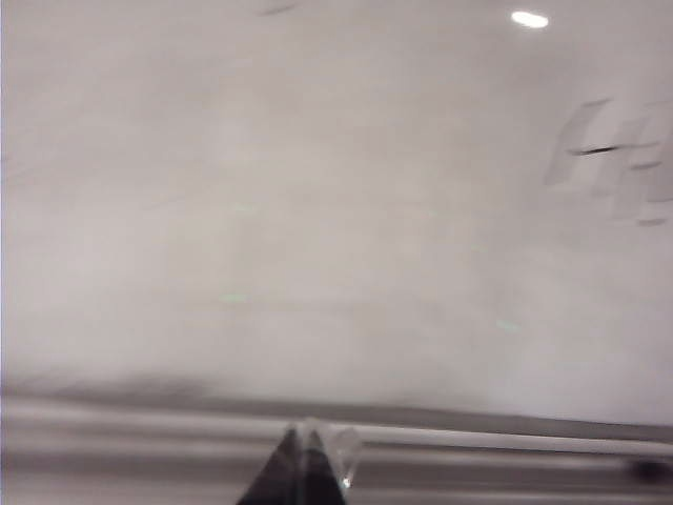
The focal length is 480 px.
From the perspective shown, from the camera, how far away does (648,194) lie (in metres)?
0.42

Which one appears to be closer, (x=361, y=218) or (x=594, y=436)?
(x=361, y=218)

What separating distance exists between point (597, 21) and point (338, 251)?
0.27m

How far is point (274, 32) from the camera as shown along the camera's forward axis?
0.35 metres

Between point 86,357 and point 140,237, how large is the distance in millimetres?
109

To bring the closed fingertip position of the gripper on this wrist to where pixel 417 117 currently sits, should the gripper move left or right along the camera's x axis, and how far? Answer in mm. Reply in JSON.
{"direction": "right", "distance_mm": 67}

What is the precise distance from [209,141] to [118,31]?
0.310 ft

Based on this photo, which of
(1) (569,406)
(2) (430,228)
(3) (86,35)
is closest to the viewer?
(3) (86,35)

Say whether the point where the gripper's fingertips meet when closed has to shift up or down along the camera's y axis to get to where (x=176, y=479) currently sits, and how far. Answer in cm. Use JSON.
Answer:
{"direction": "down", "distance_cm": 14.0}

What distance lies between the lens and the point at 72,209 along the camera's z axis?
35.8 cm

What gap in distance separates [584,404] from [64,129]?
51.4 cm

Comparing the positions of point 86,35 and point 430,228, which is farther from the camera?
point 430,228

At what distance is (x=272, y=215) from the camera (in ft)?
1.25

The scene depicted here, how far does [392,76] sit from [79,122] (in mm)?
233

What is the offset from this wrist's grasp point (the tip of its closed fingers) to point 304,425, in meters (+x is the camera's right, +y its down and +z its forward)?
(-0.027, 0.115, 0.330)

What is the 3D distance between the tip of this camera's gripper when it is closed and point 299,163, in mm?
301

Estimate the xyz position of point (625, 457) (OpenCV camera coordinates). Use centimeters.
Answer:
(28.0, 20.4, 48.0)

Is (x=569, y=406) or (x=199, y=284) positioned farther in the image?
(x=569, y=406)

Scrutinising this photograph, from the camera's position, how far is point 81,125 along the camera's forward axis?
34.6cm

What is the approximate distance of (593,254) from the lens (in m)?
0.43

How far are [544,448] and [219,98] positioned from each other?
1.417ft

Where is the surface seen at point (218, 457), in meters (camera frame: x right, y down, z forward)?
(-0.105, 0.168, 0.397)

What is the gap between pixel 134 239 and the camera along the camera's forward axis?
1.212ft

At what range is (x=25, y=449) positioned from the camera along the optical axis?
374 mm

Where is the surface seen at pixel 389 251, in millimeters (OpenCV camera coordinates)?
(37, -2, 403)

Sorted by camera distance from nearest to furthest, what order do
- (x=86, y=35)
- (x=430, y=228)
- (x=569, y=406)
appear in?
(x=86, y=35)
(x=430, y=228)
(x=569, y=406)

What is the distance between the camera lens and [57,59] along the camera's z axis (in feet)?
1.10
